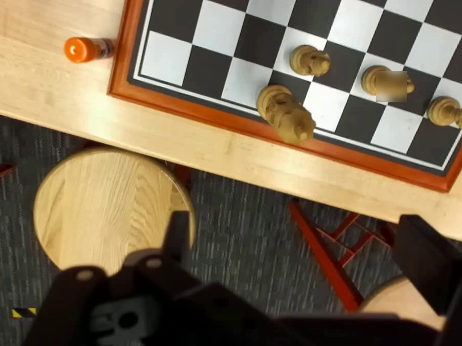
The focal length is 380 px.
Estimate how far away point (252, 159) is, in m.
0.404
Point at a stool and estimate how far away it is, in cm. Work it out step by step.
Position in the image: (111, 205)
Edge pixels: (34, 227), (187, 191)
Apparent size = √((187 - 34)² + (227 - 191)²) = 157 px
True size ≈ 32.6 cm
Distance from the camera = focal length × true size / apparent size = 380 × 32.6 / 157 = 78.9 cm
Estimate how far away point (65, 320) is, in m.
0.088
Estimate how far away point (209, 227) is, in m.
1.422
